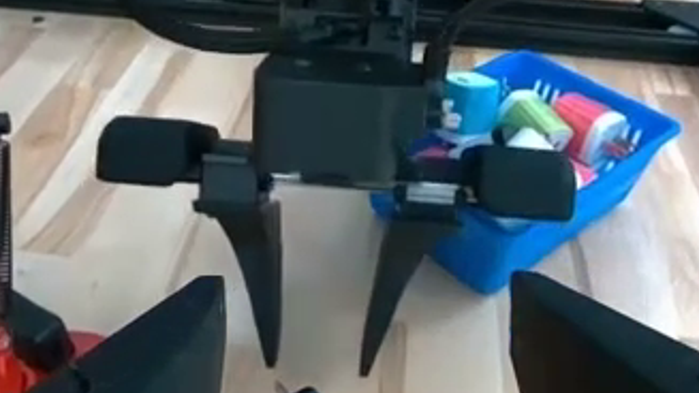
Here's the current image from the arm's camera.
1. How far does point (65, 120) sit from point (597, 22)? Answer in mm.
434 mm.
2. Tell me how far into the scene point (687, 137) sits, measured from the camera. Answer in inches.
19.4 in.
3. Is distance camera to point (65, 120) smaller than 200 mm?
No.
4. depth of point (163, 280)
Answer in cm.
35.9 cm.
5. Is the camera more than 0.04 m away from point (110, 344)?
Yes.
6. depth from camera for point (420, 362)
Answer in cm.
33.1 cm.
